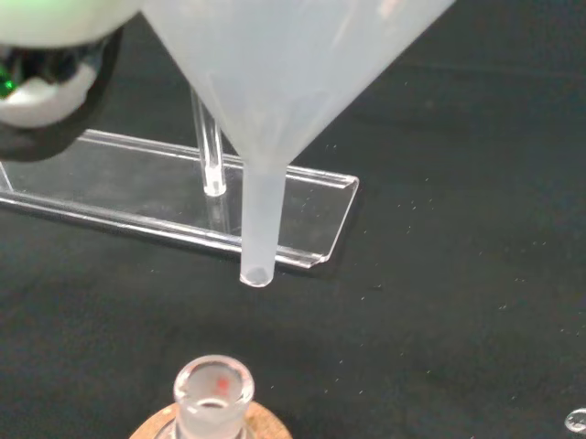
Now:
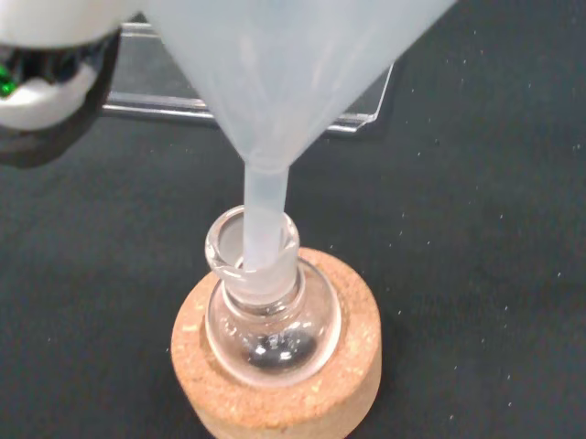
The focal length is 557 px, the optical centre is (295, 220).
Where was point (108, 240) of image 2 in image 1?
[64, 360]
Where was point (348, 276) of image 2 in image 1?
[278, 432]
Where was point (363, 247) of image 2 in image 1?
[300, 391]
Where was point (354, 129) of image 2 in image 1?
[309, 266]
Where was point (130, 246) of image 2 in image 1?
[84, 368]
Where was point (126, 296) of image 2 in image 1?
[74, 422]
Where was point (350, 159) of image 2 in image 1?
[300, 297]
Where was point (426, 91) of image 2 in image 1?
[376, 235]
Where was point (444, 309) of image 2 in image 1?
out of view
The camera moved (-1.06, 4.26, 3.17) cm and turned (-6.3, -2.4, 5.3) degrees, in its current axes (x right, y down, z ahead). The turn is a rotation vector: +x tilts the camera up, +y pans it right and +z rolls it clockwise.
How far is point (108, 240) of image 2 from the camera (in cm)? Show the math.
Match in image 1: (64, 360)
Lens distortion: small
With the camera's turn undone = (64, 360) rotated by (6.3, 2.4, -5.3) degrees = (106, 314)
Shift in y = 314 - 240 = 74 px
Pixels from centre = 314 - 220 = 94 px
Depth = (focal length * move down - pixels from centre * move ahead) / shift = (557 * 4.26 - 94 * 3.17) / 74 = (2372.82 - 297.98) / 74 = 2074.84 / 74 = 28.0 cm
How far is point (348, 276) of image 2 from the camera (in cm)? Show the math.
Match in image 1: (278, 432)
Lens distortion: small
With the camera's turn undone = (278, 432) rotated by (6.3, 2.4, -5.3) degrees = (318, 364)
Shift in y = 364 - 276 = 88 px
Pixels from centre = 364 - 220 = 144 px
Depth = (focal length * move down - pixels from centre * move ahead) / shift = (557 * 4.26 - 144 * 3.17) / 88 = (2372.82 - 456.48) / 88 = 1916.34 / 88 = 21.8 cm
